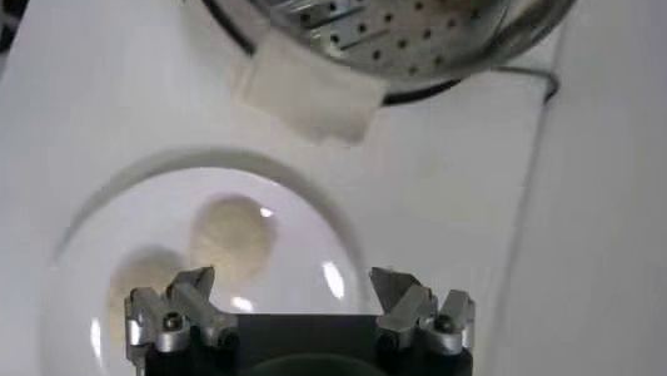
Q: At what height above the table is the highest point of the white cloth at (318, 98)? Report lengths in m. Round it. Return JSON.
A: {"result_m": 0.21}
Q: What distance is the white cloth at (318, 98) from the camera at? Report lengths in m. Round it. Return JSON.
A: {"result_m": 0.25}
